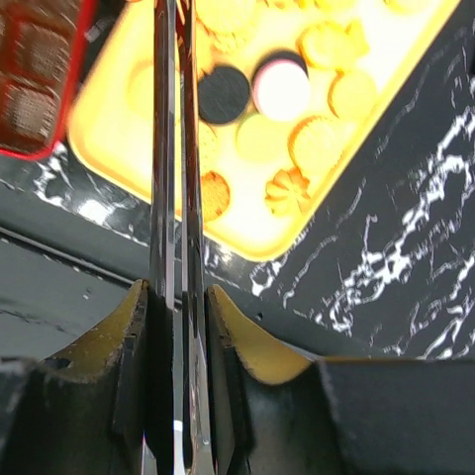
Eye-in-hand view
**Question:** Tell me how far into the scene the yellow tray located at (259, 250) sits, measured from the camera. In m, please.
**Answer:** 0.364

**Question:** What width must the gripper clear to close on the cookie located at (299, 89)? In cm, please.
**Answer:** 4.6

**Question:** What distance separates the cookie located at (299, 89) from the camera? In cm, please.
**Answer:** 30.6

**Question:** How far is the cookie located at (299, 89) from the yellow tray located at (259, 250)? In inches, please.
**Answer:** 5.6

